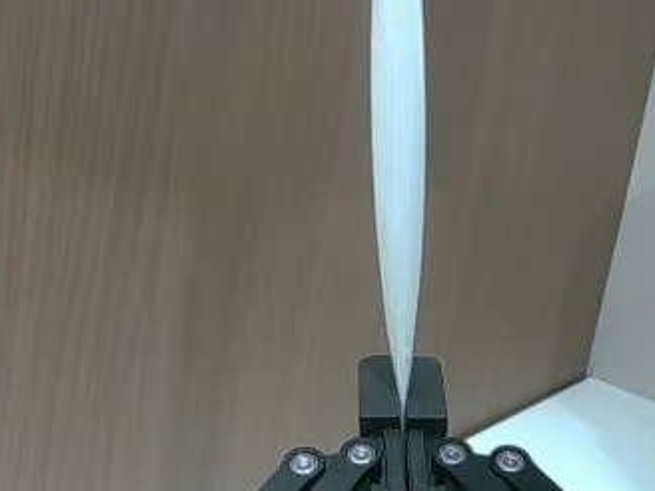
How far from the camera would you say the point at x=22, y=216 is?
about 341 mm

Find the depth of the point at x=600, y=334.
about 844 mm

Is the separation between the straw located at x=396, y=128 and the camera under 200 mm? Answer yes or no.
yes

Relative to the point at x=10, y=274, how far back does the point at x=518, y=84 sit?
about 248 mm

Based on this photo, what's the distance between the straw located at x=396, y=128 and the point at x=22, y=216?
about 227 mm

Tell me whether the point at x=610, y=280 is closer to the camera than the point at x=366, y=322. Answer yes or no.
no

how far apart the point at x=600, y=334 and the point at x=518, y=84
about 367 mm

